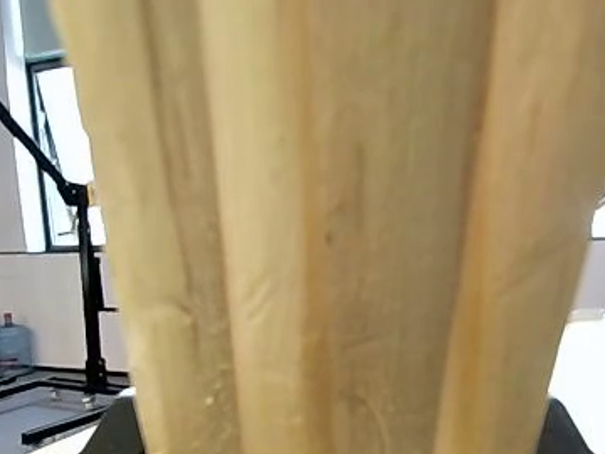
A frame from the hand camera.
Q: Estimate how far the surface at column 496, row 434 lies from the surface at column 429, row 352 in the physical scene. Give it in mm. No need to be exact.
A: about 12 mm
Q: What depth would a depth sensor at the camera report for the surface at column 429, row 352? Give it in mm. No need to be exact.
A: about 49 mm
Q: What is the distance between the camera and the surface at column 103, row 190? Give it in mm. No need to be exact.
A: about 53 mm
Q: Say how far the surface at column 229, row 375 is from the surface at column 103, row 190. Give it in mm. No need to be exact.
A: about 22 mm
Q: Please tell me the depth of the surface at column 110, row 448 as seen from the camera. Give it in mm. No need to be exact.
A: about 60 mm
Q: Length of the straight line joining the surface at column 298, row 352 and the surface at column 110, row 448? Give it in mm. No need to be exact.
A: about 29 mm
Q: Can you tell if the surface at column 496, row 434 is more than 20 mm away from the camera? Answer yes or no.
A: yes
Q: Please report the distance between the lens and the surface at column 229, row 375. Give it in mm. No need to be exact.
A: about 52 mm
